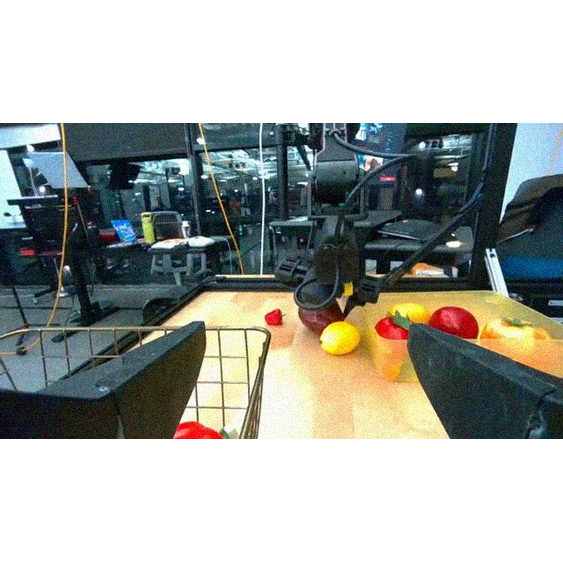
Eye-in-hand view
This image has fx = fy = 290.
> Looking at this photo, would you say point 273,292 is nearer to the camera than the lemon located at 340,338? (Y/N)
N
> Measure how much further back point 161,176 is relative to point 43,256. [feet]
4.5 feet
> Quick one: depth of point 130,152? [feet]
10.2 feet
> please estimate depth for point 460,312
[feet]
1.4 feet
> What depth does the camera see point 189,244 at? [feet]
6.7 feet
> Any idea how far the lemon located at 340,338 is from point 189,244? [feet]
5.9 feet
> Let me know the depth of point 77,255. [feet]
6.6 feet
